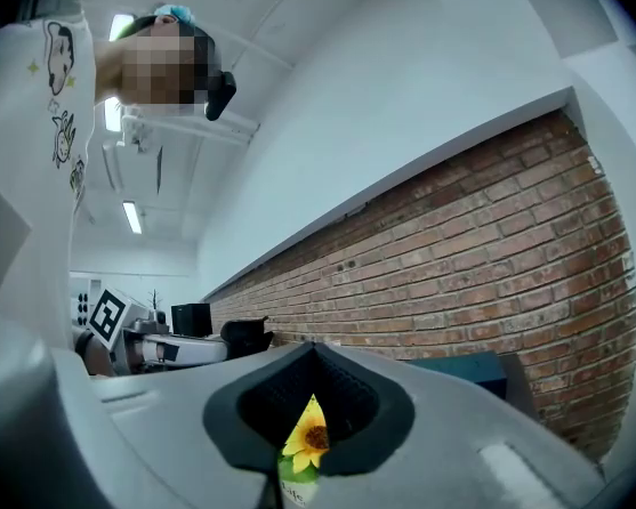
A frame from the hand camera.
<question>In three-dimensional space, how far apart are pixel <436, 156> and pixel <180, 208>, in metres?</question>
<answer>3.89 m</answer>
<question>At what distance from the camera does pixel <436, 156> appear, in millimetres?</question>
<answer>459 mm</answer>
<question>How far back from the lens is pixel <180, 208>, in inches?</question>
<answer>110 in</answer>
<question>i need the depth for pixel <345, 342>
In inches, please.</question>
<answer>30 in</answer>
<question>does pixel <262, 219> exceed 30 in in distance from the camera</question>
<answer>Yes</answer>
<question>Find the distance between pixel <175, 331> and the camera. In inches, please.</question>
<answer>72 in</answer>
